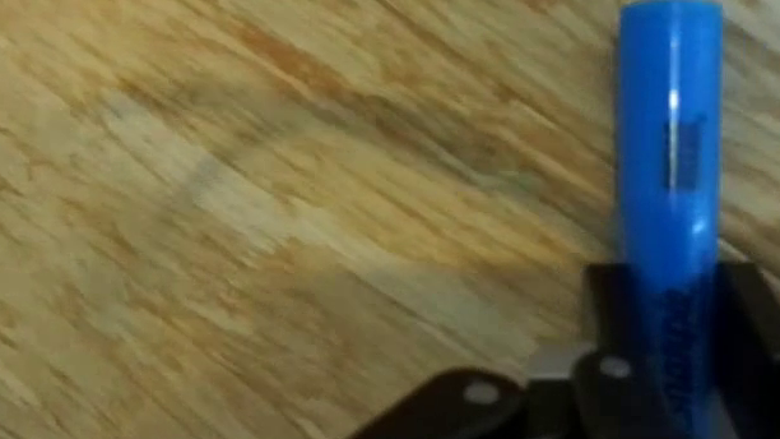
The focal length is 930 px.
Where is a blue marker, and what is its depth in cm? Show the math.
Pixel: (671, 28)
Opposite edges: (620, 219), (717, 221)
Span in pixels = sqrt((717 - 620)**2 + (221 - 219)**2) = 97 px
Actual span ~ 1.7 cm
Depth = focal length * actual span / span in pixels = 930 * 1.7 / 97 = 16.3 cm
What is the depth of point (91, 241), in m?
0.208
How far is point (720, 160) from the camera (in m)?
0.175
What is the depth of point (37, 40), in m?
0.211
